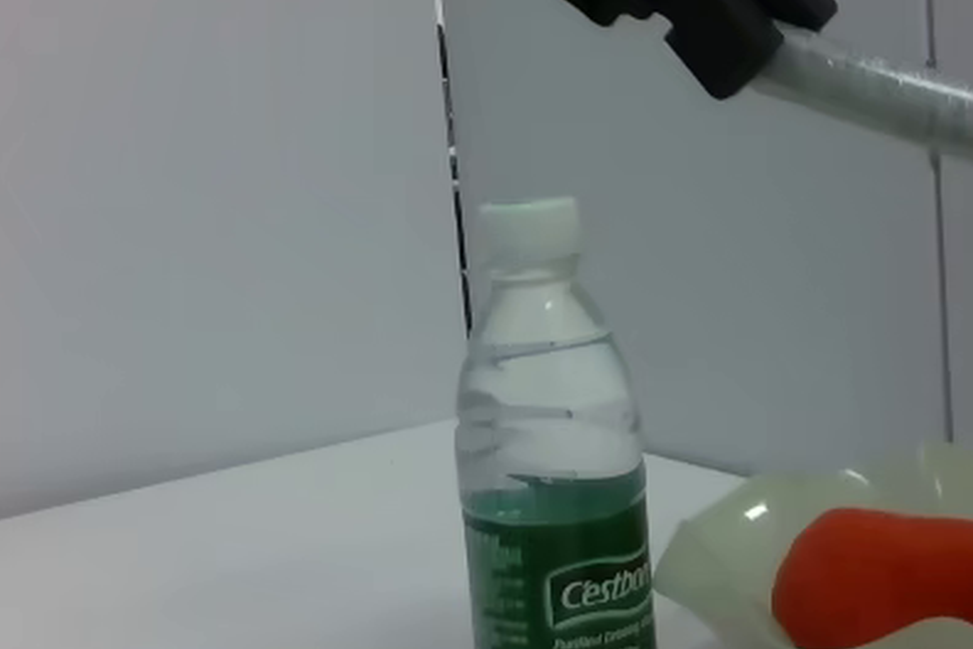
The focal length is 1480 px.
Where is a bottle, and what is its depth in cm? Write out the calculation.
Pixel: (549, 458)
Edges: (460, 495), (643, 478)
Span in the image = sqrt((643 - 460)**2 + (495 - 478)**2) = 184 px
Actual span ~ 5.7 cm
Distance = focal length * actual span / span in the image = 1480 * 5.7 / 184 = 45.8 cm
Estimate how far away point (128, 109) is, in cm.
88.4
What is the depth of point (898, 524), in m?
0.48
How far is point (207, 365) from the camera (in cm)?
92.1
